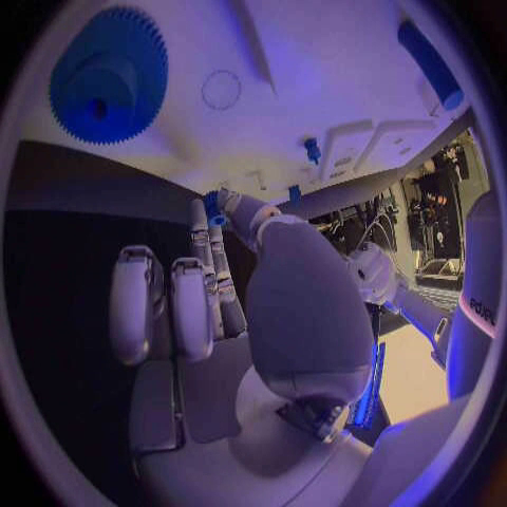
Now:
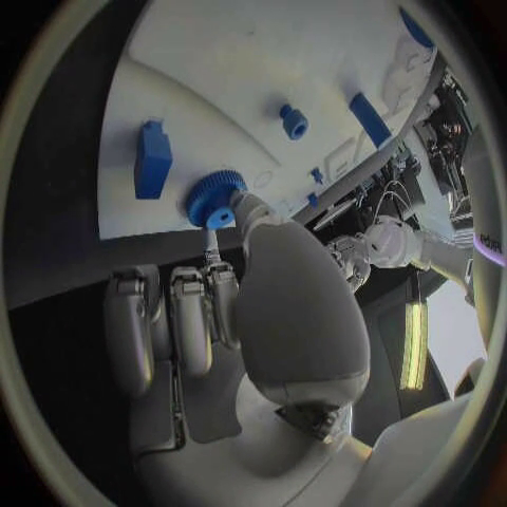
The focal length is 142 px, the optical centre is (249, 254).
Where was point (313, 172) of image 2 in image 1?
[308, 143]
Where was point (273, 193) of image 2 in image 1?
[243, 144]
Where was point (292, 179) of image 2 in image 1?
[277, 132]
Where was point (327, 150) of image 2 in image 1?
[338, 116]
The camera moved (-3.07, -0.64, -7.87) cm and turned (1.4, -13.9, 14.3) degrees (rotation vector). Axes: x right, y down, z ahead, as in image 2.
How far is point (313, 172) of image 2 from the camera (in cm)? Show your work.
Match in image 1: (308, 143)
Lens distortion: too large to triangulate
Depth ≈ 18.8 cm
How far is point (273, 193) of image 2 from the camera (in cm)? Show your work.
Match in image 1: (243, 144)
Lens distortion: too large to triangulate
Depth ≈ 19.4 cm
